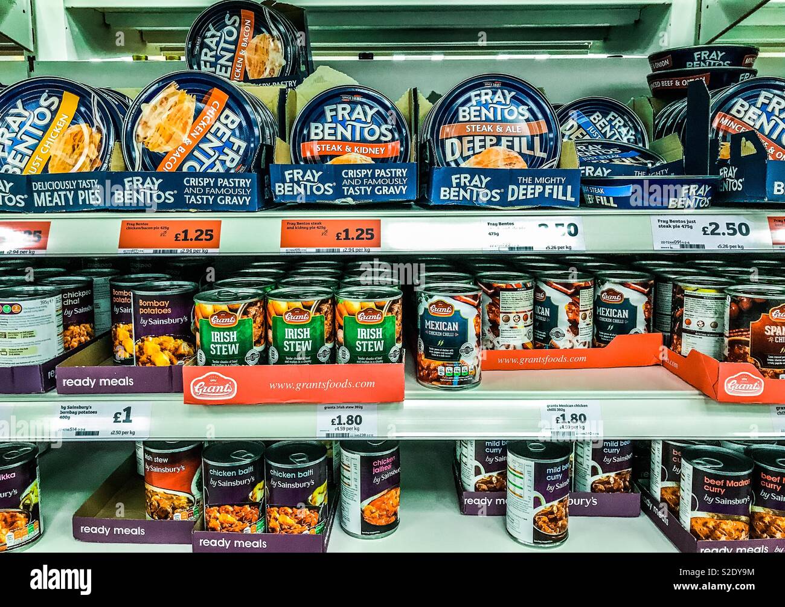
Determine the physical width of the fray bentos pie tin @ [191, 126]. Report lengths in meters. 0.149
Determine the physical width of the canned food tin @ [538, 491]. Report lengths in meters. 0.070
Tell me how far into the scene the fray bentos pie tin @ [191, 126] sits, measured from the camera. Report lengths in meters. 0.910
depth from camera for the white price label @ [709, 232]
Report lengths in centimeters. 85.7
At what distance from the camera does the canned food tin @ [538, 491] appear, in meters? 0.925
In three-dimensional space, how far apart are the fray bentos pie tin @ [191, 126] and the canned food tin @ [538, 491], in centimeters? 55.9
